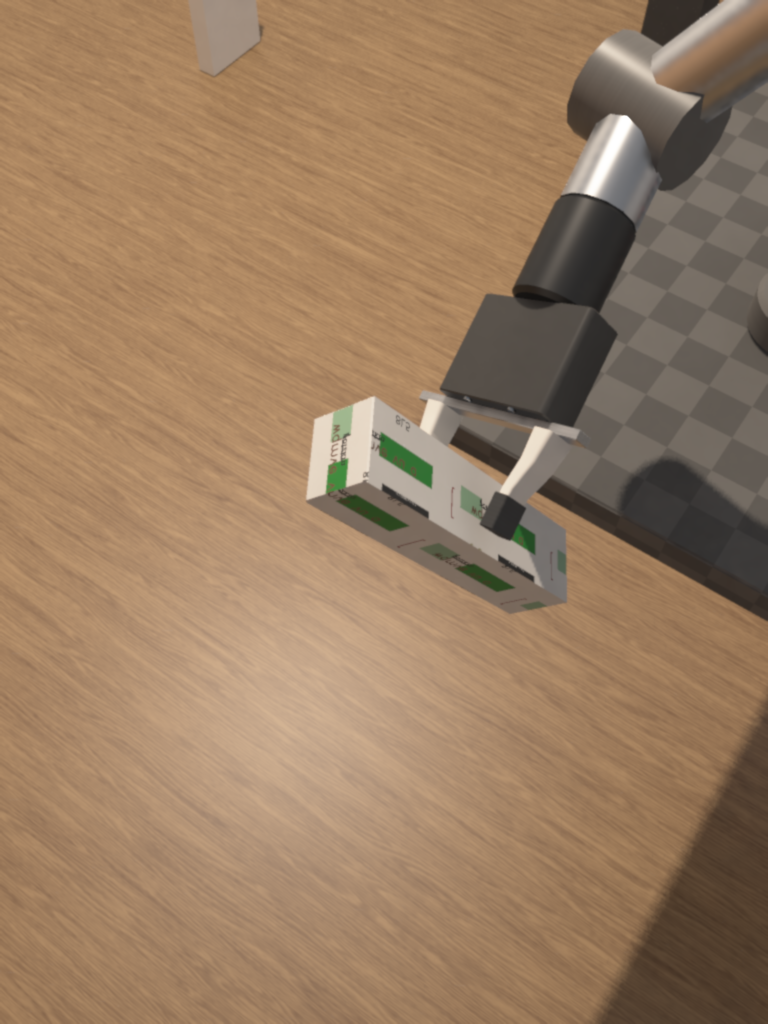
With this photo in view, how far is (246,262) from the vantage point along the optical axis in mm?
1951

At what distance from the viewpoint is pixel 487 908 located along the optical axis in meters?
1.325

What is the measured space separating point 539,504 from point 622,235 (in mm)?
1116

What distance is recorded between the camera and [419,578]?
1.585 metres

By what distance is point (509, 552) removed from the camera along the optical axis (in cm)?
56.6

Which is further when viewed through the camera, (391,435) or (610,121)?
(610,121)

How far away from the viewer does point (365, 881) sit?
1342mm

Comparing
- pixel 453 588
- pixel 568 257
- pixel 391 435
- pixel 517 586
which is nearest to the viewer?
pixel 391 435

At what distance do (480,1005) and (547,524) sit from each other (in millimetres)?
894

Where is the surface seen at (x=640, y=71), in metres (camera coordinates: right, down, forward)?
(0.141, -0.242, 0.557)

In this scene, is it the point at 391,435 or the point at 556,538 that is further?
the point at 556,538

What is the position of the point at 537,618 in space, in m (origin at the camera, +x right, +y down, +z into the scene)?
(0.234, 0.163, 1.549)

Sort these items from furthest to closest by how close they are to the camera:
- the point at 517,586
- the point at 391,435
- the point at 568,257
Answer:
1. the point at 517,586
2. the point at 568,257
3. the point at 391,435

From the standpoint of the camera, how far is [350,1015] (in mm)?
1257

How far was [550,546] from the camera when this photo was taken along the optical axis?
605mm

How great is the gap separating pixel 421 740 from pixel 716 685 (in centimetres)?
44.4

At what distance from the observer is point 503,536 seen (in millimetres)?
538

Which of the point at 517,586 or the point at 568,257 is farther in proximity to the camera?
the point at 517,586

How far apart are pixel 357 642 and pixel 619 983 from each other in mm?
577

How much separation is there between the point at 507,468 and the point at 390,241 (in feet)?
4.351

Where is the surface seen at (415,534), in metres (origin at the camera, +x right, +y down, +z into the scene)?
(0.016, 0.012, 0.529)

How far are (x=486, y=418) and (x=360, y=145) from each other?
1.724 metres

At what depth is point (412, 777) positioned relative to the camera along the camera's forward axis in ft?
4.649
